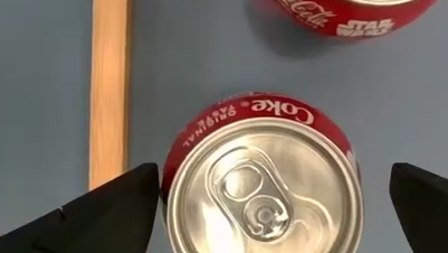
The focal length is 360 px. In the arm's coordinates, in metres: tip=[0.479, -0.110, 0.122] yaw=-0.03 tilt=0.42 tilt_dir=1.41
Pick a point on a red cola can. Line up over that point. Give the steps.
Red cola can: pixel (261, 207)
Spot straight below the gripper: (275, 180)
Gap right in the image ≈ -0.005 m
Gap up in the image ≈ -0.005 m
Image right, in the arm's axes = (cos(yaw), sin(yaw)) = (cos(-0.03), sin(-0.03)) = (1.000, -0.030)
Image up, in the arm's axes = (-sin(yaw), cos(yaw)) = (0.030, 1.000)
Move = gap right × image right + gap up × image up = -0.005 × (1.000, -0.030) + (-0.005) × (0.030, 1.000) = (-0.005, -0.005) m
New position = tip + move = (0.479, -0.110) + (-0.005, -0.005) = (0.474, -0.115) m
Length of the move = √((-0.005)² + (-0.005)²) = 0.007 m
Lined up already (within 0.02 m)? 0.007 < 0.02, so yes
